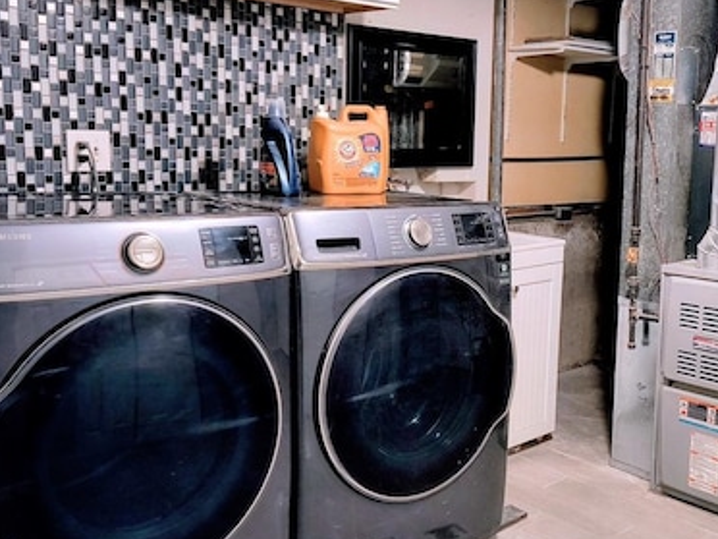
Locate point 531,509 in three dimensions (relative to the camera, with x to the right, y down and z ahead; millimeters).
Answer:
(596, 824, 2711)

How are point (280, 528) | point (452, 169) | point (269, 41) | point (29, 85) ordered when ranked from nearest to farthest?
point (280, 528) → point (29, 85) → point (269, 41) → point (452, 169)

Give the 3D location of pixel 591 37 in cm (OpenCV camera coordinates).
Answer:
(123, -122, 408)

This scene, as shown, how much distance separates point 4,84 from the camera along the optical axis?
2.41 meters

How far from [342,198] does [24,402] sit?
1.16m

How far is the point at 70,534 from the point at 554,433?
224 cm

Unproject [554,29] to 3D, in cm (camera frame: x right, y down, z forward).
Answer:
(97, -119, 387)

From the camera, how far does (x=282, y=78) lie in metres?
2.95

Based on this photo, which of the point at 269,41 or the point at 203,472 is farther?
the point at 269,41

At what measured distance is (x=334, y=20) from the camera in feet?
10.1

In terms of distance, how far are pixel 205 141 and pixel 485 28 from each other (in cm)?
154

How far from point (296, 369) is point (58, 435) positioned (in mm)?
552

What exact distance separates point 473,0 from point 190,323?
2.37 meters

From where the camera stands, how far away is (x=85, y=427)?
1.71 meters

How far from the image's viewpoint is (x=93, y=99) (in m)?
2.55

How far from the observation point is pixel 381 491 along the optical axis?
215 cm

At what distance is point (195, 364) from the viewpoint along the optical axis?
183 centimetres

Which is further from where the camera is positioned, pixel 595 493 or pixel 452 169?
pixel 452 169

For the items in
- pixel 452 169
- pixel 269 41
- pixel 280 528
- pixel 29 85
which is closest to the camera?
pixel 280 528

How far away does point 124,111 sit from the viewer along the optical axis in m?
2.62

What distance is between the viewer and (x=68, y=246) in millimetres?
1679

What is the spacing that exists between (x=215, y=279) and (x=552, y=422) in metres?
1.95

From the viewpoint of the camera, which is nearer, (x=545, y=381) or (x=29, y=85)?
(x=29, y=85)
